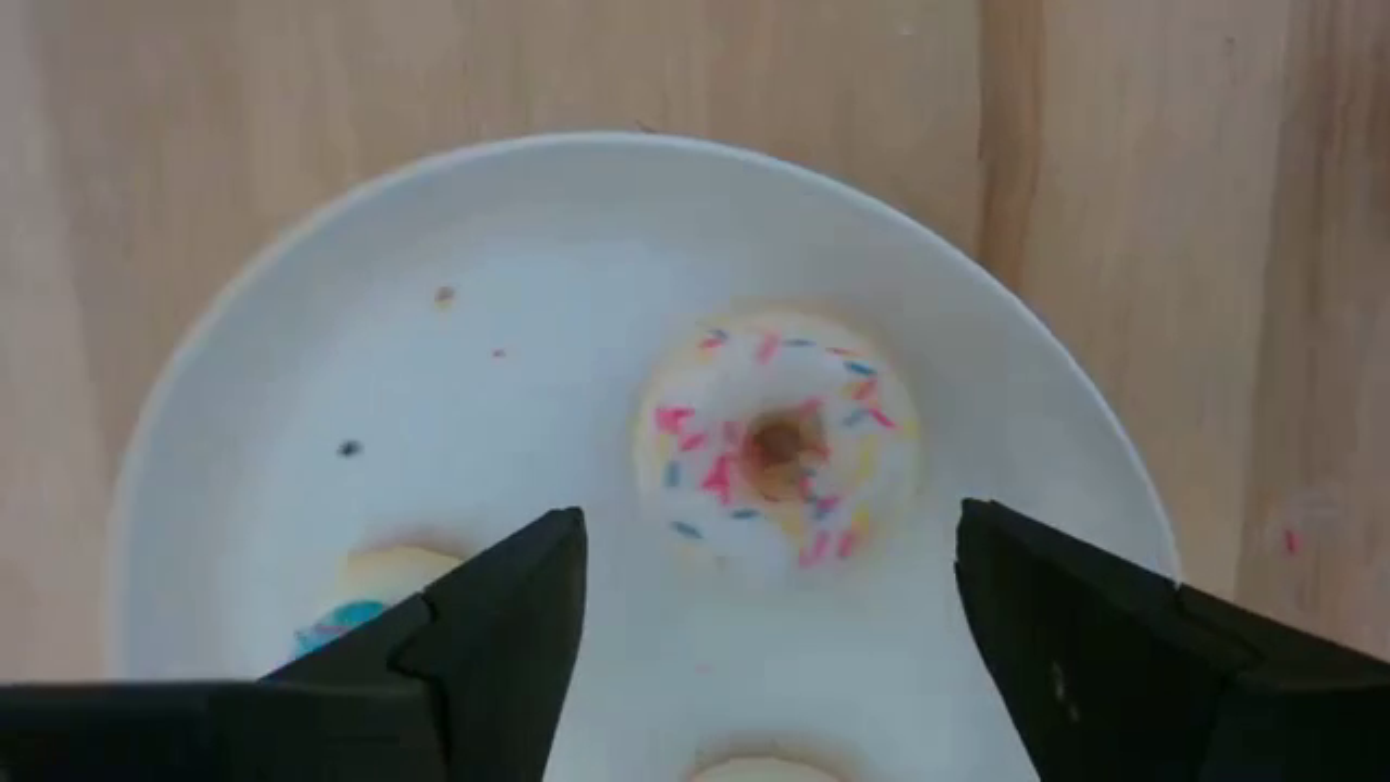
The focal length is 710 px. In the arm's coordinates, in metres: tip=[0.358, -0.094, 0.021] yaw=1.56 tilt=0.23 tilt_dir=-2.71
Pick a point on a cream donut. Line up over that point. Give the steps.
Cream donut: pixel (776, 452)
Going straight down, the gripper lands at: (767, 484)
Offset right in the picture ≈ 0.002 m
Offset up in the picture ≈ 0.006 m
Picture right, in the arm's axes = (cos(yaw), sin(yaw)) = (cos(1.56), sin(1.56)) = (0.011, 1.000)
Picture up, in the arm's axes = (-sin(yaw), cos(yaw)) = (-1.000, 0.011)
Move = offset right × picture right + offset up × picture up = 0.002 × (0.011, 1.000) + 0.006 × (-1.000, 0.011) = (-0.006, 0.002) m
Target = tip + move = (0.358, -0.094) + (-0.006, 0.002) = (0.352, -0.092) m
Distance to move = √((-0.006)² + 0.002²) = 0.006 m
Lined up already (within 0.02 m)? 0.006 < 0.02, so yes
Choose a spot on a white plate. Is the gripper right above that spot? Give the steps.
White plate: pixel (544, 283)
Going straight down, the gripper lands at: (767, 484)
Offset right in the picture ≈ -0.041 m
Offset up in the picture ≈ 0.038 m
Picture right, in the arm's axes = (cos(yaw), sin(yaw)) = (cos(1.56), sin(1.56)) = (0.011, 1.000)
Picture up, in the arm's axes = (-sin(yaw), cos(yaw)) = (-1.000, 0.011)
Move = offset right × picture right + offset up × picture up = -0.041 × (0.011, 1.000) + 0.038 × (-1.000, 0.011) = (-0.038, -0.041) m
Target = tip + move = (0.358, -0.094) + (-0.038, -0.041) = (0.320, -0.135) m
Distance to move = √((-0.038)² + (-0.041)²) = 0.056 m
Lined up (within 0.02 m)? 0.056 ≥ 0.02, so no
